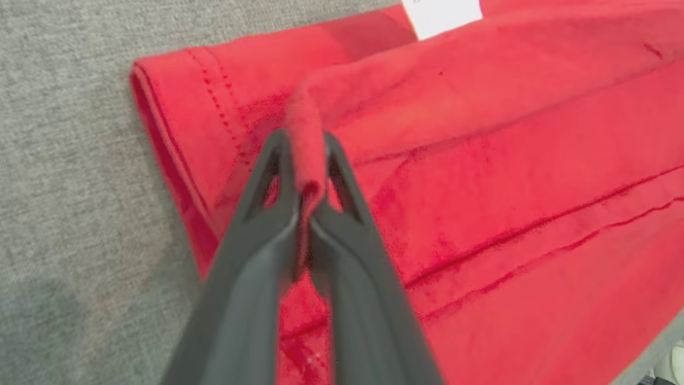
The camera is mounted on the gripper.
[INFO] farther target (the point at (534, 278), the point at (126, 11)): The point at (534, 278).
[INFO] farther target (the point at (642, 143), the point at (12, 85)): The point at (642, 143).
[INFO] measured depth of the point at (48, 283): 0.112 m.
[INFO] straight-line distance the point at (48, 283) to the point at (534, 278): 0.146 m.
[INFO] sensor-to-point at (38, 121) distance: 0.111 m.
